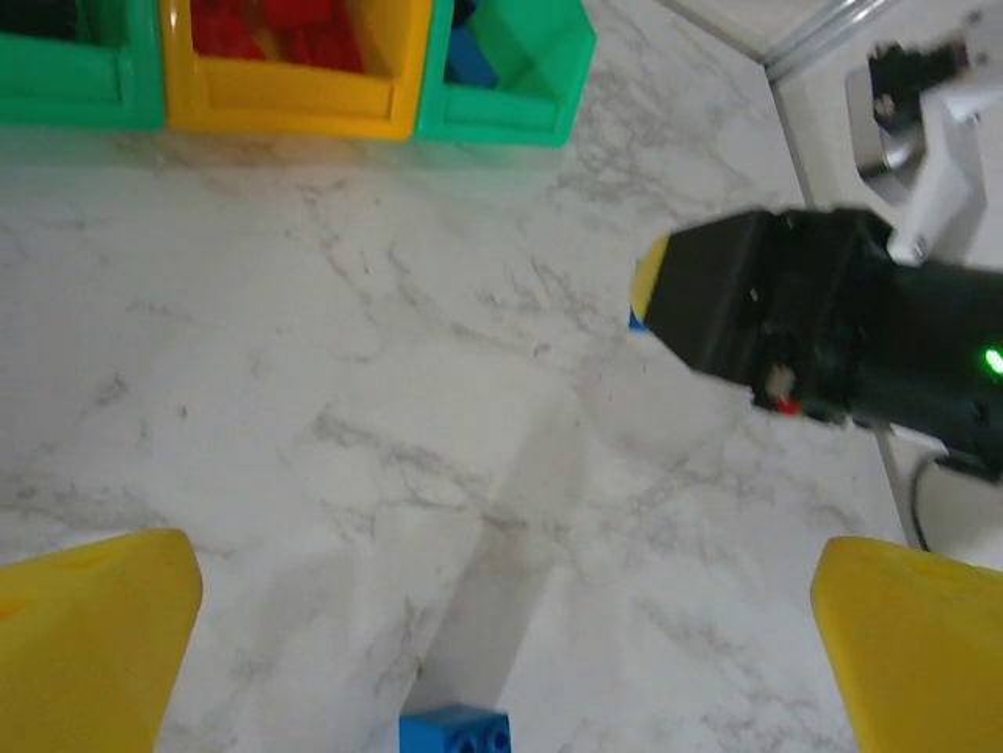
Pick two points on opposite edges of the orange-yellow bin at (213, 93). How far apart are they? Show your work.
True size ≈ 11.9 cm
Opposite edges: (165, 69), (422, 69)
Size in the image = 422 - 165 = 257 px
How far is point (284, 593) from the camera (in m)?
0.251
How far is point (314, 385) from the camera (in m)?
0.286
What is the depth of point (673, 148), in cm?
54.3
